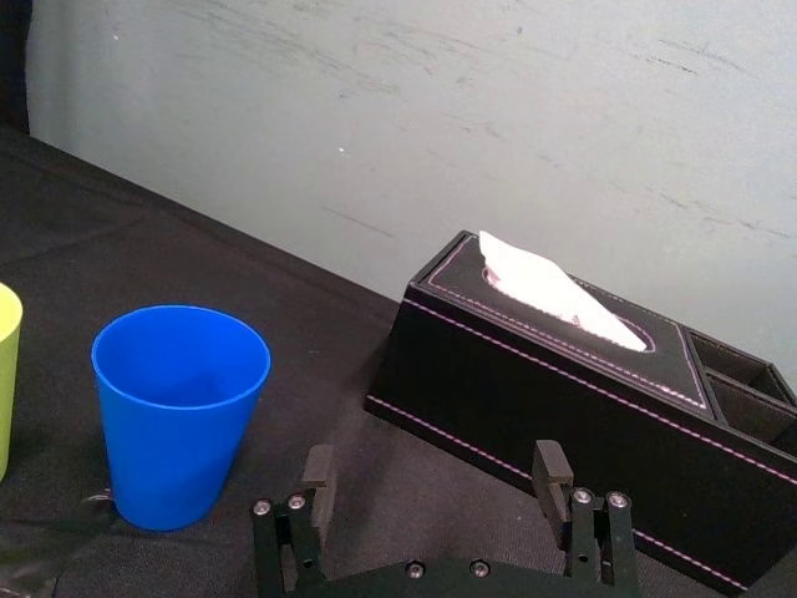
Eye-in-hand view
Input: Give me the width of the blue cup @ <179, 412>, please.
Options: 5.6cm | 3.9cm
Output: 5.6cm
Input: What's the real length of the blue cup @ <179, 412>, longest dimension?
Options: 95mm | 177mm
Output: 95mm
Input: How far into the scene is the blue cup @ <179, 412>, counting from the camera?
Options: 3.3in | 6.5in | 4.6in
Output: 6.5in
